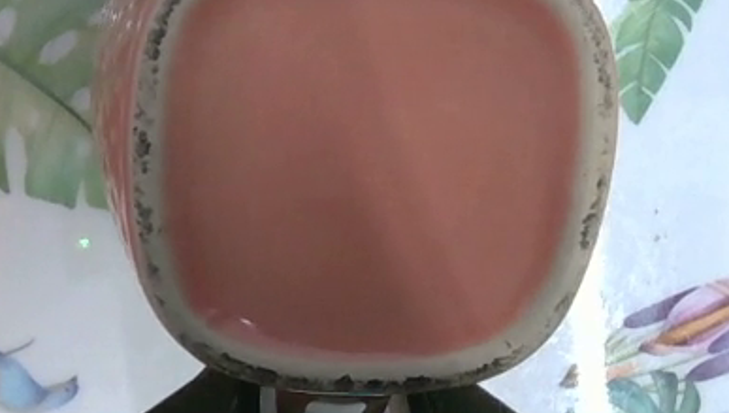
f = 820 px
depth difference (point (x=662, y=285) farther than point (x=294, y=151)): 5.0 inches.
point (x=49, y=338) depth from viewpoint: 7.6 inches.
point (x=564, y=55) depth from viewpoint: 3.4 inches.
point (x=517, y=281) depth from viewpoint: 3.7 inches.
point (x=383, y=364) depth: 3.7 inches.
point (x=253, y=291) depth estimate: 3.4 inches.
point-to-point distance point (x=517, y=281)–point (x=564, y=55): 1.0 inches.
